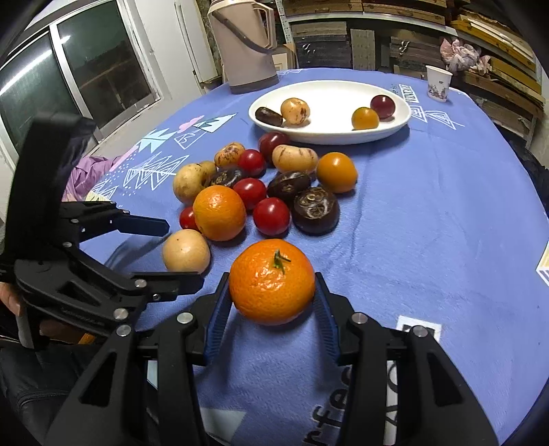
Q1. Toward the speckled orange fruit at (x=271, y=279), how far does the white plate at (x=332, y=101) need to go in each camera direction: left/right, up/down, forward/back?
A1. Left 11.6 cm, down 26.1 cm and back 24.6 cm

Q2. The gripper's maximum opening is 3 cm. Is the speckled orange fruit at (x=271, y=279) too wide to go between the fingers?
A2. Yes

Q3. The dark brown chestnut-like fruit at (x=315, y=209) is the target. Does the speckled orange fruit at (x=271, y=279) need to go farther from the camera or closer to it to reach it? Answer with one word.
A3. Farther

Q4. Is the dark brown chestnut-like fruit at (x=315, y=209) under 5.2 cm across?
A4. Yes

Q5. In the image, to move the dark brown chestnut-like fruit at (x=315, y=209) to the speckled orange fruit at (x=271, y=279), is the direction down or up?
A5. Down

